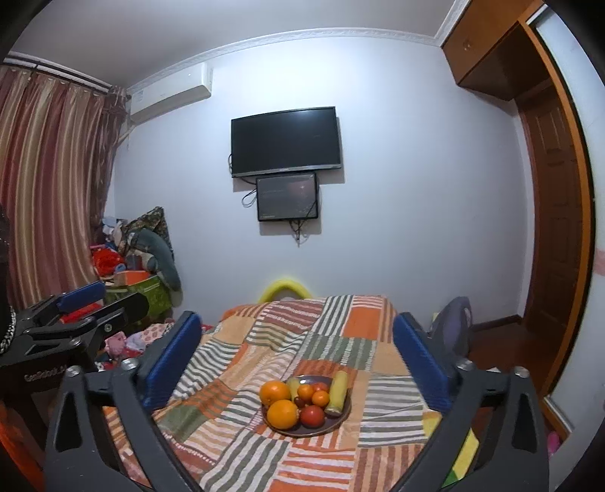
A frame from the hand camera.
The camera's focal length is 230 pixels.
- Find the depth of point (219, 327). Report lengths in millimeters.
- 762 millimeters.
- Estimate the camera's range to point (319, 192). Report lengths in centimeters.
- 148.1 centimeters.
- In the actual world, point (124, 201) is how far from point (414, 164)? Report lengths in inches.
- 95.2 inches.
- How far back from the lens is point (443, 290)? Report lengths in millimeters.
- 1445 millimeters.
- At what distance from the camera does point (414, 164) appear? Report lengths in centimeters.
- 135.5 centimeters.
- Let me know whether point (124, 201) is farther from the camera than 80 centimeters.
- Yes.
